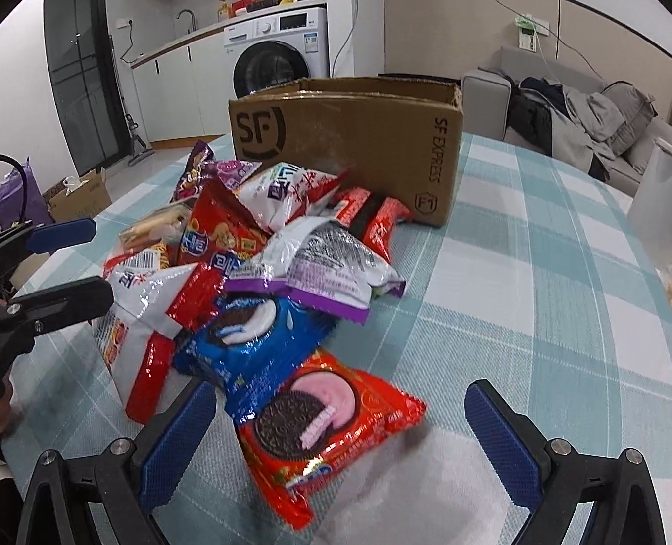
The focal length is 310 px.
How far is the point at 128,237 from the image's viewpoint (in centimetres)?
19.2

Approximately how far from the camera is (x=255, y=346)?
11.6 centimetres

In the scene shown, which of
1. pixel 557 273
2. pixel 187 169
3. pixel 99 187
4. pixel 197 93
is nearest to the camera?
pixel 557 273

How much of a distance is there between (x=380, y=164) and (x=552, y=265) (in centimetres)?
16.3

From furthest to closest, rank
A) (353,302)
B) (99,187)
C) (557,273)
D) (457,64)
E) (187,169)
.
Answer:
(457,64)
(99,187)
(187,169)
(557,273)
(353,302)

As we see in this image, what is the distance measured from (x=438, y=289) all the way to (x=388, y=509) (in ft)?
0.447

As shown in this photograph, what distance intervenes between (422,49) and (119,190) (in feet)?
7.035

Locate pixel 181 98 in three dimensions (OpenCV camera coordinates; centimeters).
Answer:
(-113.0, -131.0, 176.1)

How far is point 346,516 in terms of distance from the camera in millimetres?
96

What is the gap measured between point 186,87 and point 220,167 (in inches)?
83.74

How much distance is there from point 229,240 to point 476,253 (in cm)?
17.6

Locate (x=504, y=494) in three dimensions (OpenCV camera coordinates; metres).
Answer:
(0.077, 0.098, 0.093)

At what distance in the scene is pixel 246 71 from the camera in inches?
53.49

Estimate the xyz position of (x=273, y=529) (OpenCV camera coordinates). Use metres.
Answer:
(-0.027, 0.106, 0.091)

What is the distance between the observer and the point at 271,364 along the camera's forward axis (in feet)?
0.384

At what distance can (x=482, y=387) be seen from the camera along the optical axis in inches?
3.69

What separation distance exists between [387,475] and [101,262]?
31.1cm

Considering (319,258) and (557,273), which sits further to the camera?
(557,273)

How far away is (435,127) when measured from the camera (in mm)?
185

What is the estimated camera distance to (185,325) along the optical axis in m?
0.135

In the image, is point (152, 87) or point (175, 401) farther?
point (152, 87)

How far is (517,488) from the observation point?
56 mm
